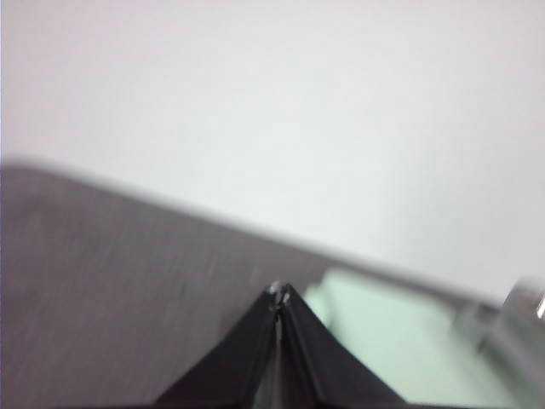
- the spot at (x=124, y=218) to the spot at (x=147, y=44) straight line (m): 0.294
- the spot at (x=59, y=273) to the spot at (x=64, y=247) straight line (m): 0.062
- the spot at (x=365, y=286) to the spot at (x=510, y=241) straight line (m): 0.540
- sensor-to-spot at (x=214, y=230) distance (m): 0.688
- camera-to-spot at (x=64, y=247) distance (m): 0.475
- the spot at (x=147, y=44) camera depth (m): 0.652
